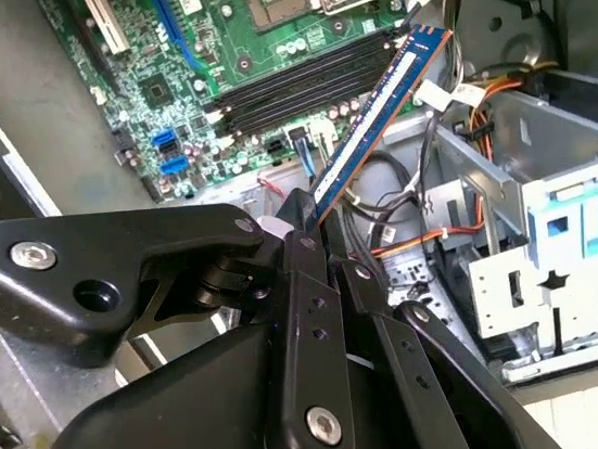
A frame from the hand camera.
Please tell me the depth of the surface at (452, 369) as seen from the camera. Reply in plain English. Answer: Approximately 3.9 inches.
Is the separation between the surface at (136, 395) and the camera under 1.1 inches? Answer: No.
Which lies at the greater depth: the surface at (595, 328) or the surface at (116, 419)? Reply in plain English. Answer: It would be the surface at (595, 328).
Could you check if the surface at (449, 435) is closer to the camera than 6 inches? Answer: Yes.
